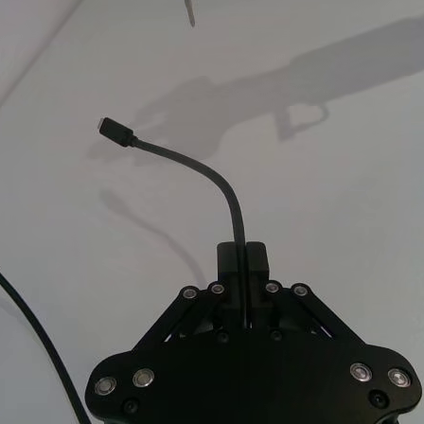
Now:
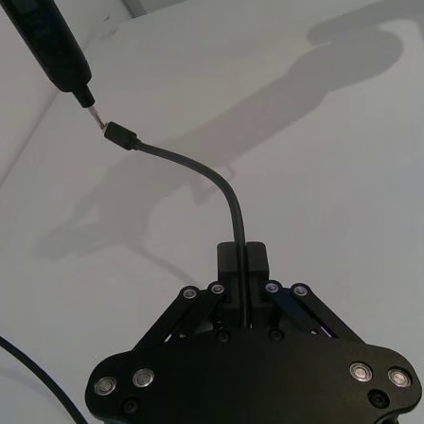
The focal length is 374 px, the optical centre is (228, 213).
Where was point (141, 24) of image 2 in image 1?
out of view
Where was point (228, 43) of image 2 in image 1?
out of view
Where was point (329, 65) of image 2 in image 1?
[377, 21]
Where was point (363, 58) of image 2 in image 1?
[416, 17]
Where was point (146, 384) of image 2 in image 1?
on the gripper
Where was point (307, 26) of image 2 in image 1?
out of view
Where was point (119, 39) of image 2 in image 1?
out of view
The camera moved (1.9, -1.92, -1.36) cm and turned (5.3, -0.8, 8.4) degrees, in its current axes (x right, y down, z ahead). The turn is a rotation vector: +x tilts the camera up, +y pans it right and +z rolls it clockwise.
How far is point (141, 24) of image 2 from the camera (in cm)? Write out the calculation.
In image 1: out of view, so can't triangulate
Estimated depth ≈ 67.1 cm
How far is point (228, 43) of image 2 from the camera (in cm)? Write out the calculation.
In image 1: out of view, so can't triangulate
Estimated depth ≈ 50.3 cm
